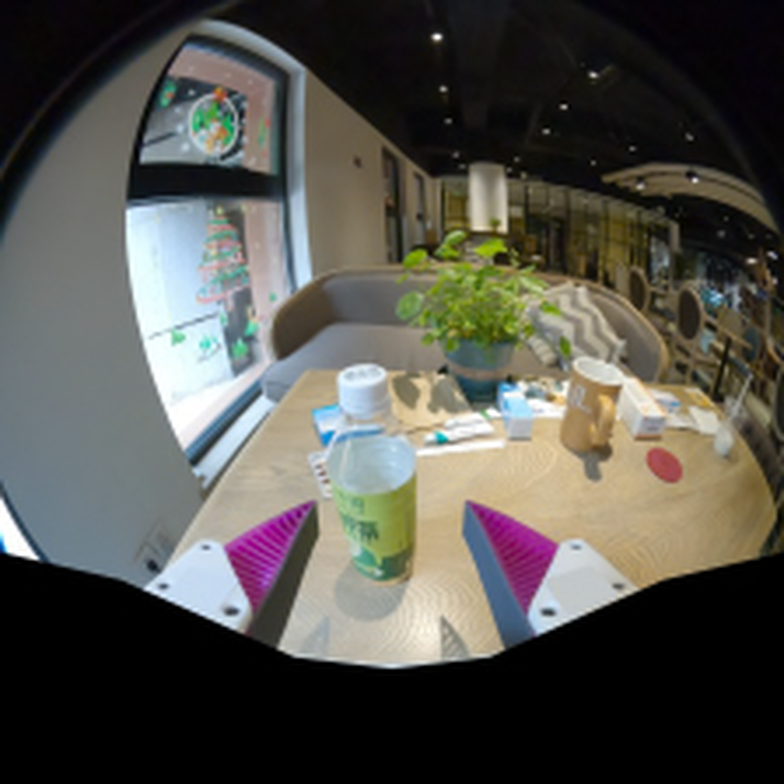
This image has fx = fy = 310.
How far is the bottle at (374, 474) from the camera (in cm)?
20.3
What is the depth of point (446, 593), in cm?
24.6
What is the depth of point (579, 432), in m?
0.396
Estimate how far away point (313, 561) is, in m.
0.282
